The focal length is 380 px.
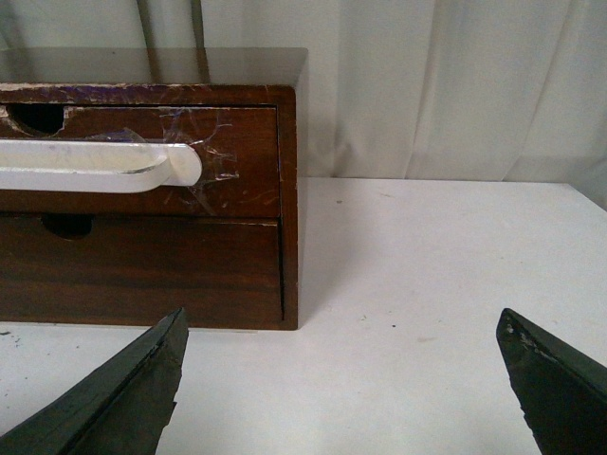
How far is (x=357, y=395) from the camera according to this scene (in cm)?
29.0

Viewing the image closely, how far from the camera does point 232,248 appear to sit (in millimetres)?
288

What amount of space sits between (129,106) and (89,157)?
0.04 metres

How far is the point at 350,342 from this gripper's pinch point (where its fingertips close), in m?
0.25

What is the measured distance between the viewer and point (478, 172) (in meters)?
0.63

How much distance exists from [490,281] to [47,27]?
2.153ft

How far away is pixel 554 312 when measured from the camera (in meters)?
0.37

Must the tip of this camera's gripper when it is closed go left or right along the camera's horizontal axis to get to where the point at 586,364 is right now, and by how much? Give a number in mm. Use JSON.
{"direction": "right", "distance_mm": 50}

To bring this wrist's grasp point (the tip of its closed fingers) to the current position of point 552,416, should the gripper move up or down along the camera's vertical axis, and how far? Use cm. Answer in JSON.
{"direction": "down", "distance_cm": 1.7}

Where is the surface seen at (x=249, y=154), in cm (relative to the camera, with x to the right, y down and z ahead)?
(-3.6, -5.1, 25.2)

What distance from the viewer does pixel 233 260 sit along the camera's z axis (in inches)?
11.56

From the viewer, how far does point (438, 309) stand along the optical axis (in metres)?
0.38

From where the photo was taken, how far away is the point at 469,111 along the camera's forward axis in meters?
0.56

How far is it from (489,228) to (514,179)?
180 millimetres

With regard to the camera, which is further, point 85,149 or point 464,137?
point 464,137

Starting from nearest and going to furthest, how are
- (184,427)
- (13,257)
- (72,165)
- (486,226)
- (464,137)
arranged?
(72,165) < (184,427) < (13,257) < (486,226) < (464,137)

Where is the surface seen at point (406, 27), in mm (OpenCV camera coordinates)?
(137, -275, 502)

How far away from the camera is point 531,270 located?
0.43 m

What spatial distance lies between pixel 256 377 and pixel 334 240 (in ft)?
0.74

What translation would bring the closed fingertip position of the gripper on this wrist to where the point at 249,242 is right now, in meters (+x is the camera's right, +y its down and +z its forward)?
(-0.048, -0.015, 0.183)

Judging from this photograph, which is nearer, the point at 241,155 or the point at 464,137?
the point at 241,155

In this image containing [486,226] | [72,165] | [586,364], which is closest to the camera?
[586,364]

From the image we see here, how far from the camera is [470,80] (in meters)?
0.54

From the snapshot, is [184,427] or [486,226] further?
[486,226]

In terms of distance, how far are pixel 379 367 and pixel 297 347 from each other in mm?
72

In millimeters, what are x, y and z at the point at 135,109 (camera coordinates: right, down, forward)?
(-108, -79, 241)

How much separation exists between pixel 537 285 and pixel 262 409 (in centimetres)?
32.5
